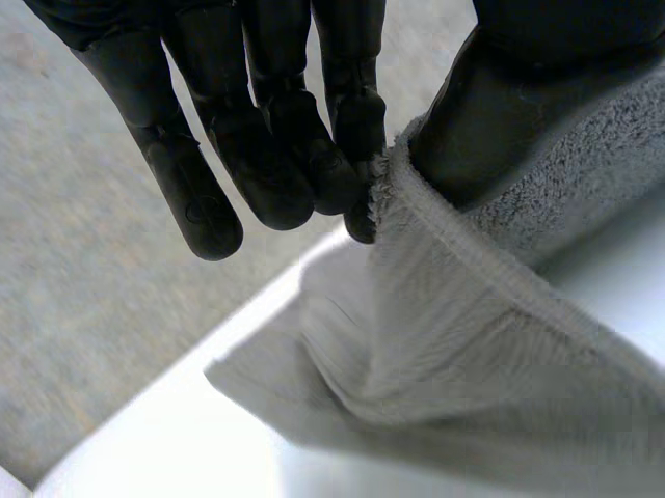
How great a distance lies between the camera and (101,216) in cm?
50.6

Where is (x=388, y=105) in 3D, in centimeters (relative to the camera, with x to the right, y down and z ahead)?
(8.8, -23.9, 66.0)

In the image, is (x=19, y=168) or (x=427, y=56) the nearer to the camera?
(x=19, y=168)

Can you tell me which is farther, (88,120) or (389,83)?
(389,83)

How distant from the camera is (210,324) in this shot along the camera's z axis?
22.10 inches

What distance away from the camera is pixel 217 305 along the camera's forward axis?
0.56m

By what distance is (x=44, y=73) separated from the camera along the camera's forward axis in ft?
1.57

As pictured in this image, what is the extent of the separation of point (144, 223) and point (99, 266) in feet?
0.25

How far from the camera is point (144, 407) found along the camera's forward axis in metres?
0.49

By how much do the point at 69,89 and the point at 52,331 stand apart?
0.965ft

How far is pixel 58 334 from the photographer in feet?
1.61

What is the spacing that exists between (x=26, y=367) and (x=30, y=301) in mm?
79

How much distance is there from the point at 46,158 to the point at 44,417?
1.028 feet

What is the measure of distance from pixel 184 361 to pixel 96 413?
0.401 feet

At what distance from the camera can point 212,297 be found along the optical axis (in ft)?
1.84

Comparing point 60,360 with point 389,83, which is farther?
point 389,83

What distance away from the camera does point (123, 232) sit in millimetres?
516

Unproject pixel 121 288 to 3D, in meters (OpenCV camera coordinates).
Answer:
(-0.271, 0.047, 0.518)

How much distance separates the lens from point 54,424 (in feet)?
1.62

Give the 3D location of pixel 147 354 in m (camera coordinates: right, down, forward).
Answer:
(-0.244, 0.134, 0.531)

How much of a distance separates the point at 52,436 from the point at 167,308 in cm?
19.9
